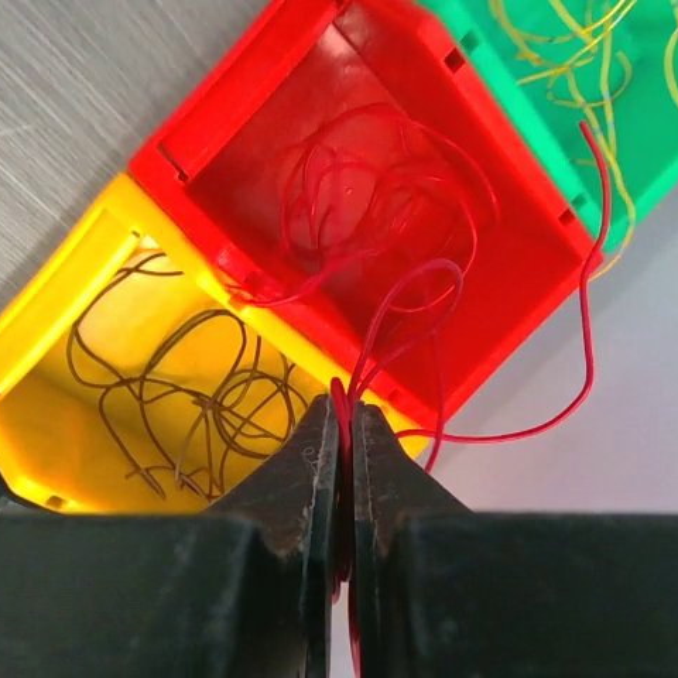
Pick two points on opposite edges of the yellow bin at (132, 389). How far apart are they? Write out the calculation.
True size ≈ 11.7 cm
Edge pixels: (30, 501), (224, 286)
Apparent size = √((224 - 30)² + (501 - 286)²) = 290 px
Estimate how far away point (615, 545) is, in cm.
3.3
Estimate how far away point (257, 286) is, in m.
0.238
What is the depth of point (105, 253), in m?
0.246
